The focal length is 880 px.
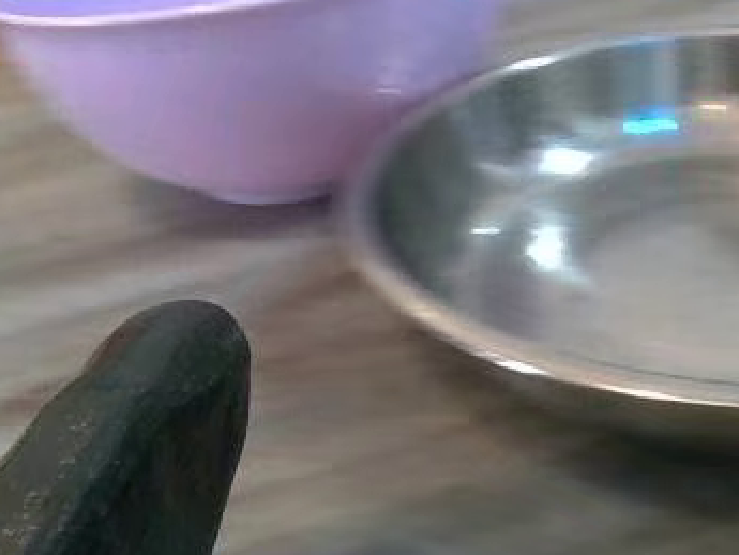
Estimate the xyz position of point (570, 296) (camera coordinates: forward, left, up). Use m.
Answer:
(0.180, -0.043, -0.004)

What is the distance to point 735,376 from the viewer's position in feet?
0.492

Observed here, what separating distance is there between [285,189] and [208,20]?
0.055 meters

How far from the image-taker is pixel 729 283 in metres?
0.174

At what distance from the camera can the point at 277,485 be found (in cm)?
14.9

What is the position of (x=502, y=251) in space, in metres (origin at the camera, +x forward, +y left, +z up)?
(0.193, -0.030, 0.006)

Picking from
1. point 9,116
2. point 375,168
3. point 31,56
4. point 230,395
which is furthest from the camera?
point 9,116

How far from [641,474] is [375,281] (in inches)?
2.12

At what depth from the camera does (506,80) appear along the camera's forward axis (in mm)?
216

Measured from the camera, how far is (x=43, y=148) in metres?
0.314

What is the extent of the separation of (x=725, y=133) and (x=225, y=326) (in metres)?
0.165

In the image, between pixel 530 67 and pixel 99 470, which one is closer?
pixel 99 470

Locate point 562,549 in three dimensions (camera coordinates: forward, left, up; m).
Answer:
(0.126, -0.029, -0.041)

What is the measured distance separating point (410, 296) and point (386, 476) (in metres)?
0.032

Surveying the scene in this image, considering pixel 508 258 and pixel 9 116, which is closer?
pixel 508 258

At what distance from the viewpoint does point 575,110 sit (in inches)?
8.64

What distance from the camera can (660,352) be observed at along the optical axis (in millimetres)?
160

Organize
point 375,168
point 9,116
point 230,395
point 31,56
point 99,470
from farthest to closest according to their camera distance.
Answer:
point 9,116 → point 31,56 → point 375,168 → point 230,395 → point 99,470

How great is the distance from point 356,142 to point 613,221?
65 millimetres

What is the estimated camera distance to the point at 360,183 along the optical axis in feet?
0.587

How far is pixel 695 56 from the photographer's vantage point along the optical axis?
8.59 inches

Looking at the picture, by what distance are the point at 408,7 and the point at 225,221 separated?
0.079 m
